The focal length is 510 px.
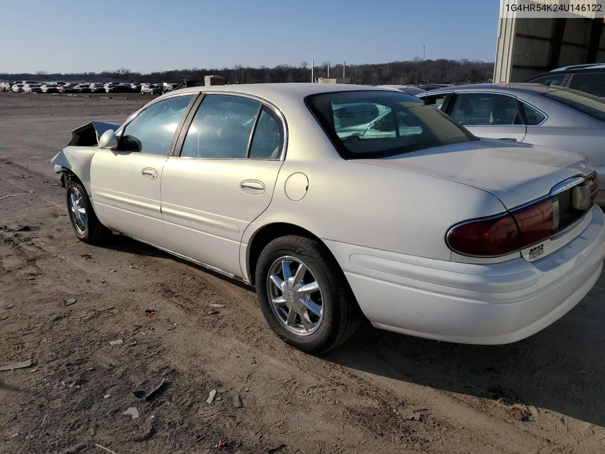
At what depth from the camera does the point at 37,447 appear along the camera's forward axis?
2395mm

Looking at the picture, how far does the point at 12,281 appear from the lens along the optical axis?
4.40m

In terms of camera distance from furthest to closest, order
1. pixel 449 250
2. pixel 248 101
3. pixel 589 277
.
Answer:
1. pixel 248 101
2. pixel 589 277
3. pixel 449 250

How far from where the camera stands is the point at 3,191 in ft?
26.0

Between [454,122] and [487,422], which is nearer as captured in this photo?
[487,422]

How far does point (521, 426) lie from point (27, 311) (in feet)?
11.2

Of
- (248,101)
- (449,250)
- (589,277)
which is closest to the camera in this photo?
(449,250)

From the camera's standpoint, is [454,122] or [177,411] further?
[454,122]

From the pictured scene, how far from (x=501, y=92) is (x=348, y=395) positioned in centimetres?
443

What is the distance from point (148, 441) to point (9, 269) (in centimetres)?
302

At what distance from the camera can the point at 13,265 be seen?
4.76m

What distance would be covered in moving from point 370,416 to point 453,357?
0.82 m

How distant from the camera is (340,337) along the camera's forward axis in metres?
3.00

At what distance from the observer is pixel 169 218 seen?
398cm

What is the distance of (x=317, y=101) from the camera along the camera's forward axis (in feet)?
11.0

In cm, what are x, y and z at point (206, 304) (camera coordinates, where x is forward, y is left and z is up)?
(395, 73, -59)

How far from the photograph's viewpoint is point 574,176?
9.38 feet

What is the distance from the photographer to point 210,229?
3615mm

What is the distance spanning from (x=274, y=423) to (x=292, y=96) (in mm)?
2006

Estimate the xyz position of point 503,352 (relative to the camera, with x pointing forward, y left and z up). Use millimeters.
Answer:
(3179, -1243, -771)

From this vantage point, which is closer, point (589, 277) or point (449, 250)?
point (449, 250)

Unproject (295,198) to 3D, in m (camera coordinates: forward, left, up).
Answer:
(2.99, 0.04, 0.16)

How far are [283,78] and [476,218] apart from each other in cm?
7639
